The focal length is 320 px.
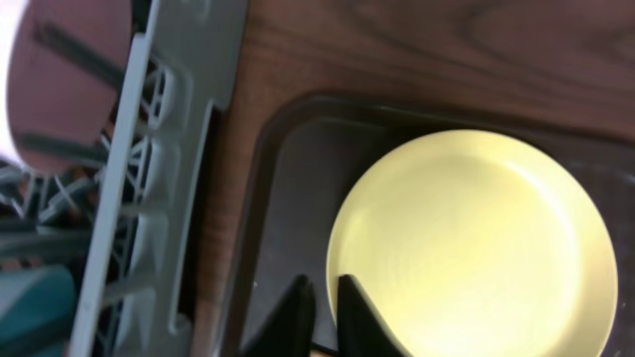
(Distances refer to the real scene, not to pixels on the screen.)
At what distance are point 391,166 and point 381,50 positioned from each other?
0.092 metres

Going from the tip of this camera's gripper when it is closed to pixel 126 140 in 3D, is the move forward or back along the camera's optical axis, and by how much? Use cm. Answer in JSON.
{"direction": "forward", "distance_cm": 4.1}

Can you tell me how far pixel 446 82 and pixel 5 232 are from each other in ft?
1.070

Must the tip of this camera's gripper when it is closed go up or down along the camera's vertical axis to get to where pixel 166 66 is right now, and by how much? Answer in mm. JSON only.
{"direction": "up", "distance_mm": 92}

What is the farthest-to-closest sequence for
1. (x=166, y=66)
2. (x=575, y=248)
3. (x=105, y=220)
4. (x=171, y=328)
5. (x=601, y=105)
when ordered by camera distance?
1. (x=601, y=105)
2. (x=575, y=248)
3. (x=171, y=328)
4. (x=166, y=66)
5. (x=105, y=220)

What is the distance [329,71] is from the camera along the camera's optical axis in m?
0.243

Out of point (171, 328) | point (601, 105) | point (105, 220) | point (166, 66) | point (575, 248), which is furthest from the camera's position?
point (601, 105)

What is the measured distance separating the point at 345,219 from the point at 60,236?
19.2 centimetres

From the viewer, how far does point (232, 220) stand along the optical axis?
232 millimetres

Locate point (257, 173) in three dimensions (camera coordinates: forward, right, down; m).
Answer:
(0.235, -0.046, -0.005)

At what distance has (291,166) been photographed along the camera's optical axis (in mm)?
235

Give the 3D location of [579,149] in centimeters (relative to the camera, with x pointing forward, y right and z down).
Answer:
(23.2, 18.9, -2.2)

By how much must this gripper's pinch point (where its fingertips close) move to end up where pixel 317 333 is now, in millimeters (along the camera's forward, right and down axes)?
(128, -1, 74)

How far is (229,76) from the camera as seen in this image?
0.236 meters

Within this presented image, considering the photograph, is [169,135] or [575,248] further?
[575,248]

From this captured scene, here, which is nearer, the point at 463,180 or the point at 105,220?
the point at 105,220

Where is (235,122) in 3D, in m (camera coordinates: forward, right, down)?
(0.239, -0.063, -0.042)

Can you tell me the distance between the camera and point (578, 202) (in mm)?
212

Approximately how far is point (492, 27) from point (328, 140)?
0.503 feet

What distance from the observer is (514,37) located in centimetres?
24.3

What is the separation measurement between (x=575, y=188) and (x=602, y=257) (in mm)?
47

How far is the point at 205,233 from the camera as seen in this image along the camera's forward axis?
9.09 inches

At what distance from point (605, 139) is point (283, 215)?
0.242 meters

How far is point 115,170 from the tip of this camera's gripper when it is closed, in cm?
10.2

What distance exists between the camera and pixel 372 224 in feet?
0.743

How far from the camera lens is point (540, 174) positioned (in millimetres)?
216

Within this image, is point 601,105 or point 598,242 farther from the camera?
point 601,105
